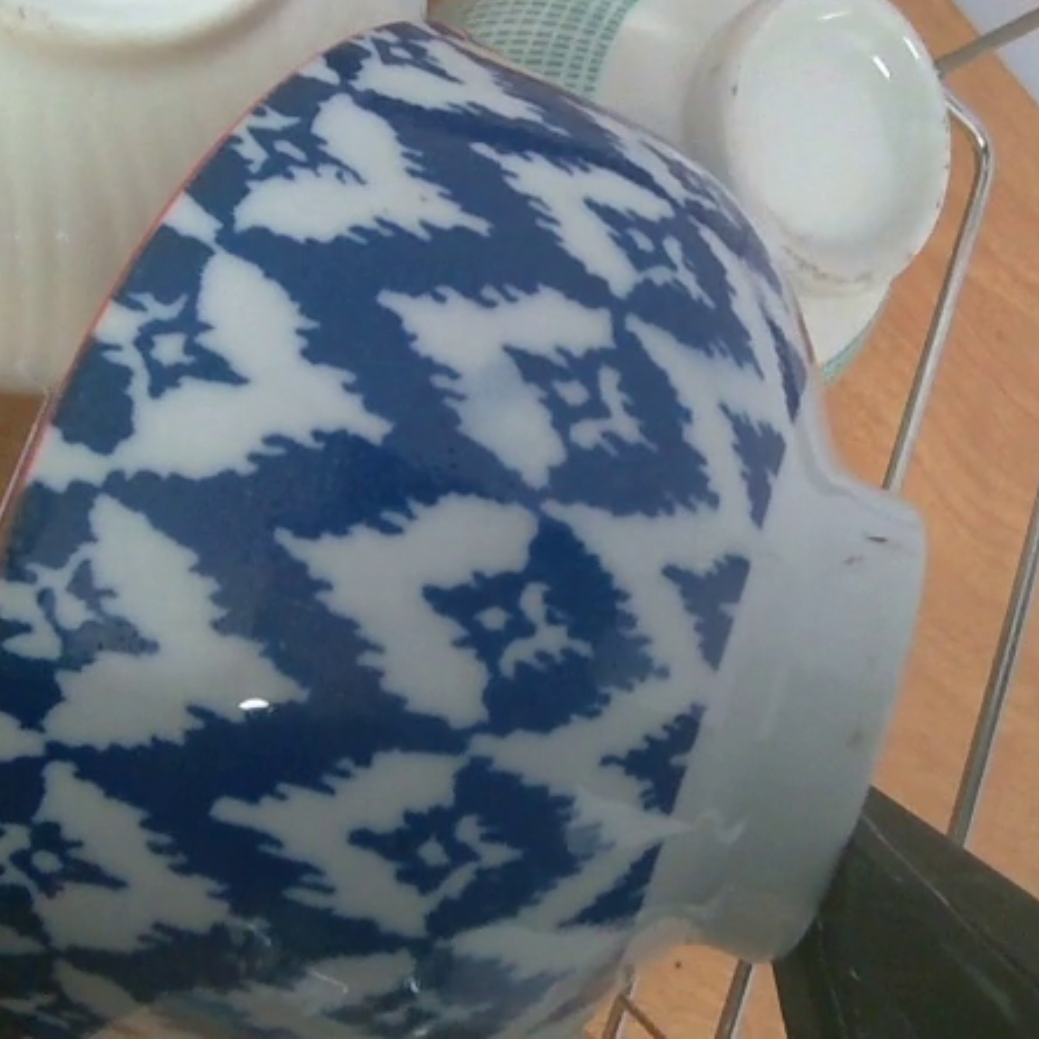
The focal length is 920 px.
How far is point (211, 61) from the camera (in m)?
0.106
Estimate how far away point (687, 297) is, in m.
0.073
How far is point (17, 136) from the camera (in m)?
0.102
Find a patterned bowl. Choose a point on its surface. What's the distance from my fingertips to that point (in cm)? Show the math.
Where the fingertips would meet: pixel (428, 797), depth ≈ 9.5 cm
Patterned bowl: pixel (454, 608), depth ≈ 6.0 cm
Forward = object depth - fingertip depth = 6.0 - 9.5 = -3.5 cm
Right of the fingertips ≈ 0.1 cm
Down from the fingertips ≈ -2.5 cm
Straight-line distance = sqrt(forward^2 + right^2 + down^2) = sqrt((-3.5)^2 + 0.1^2 + (-2.5)^2) = 4.3 cm
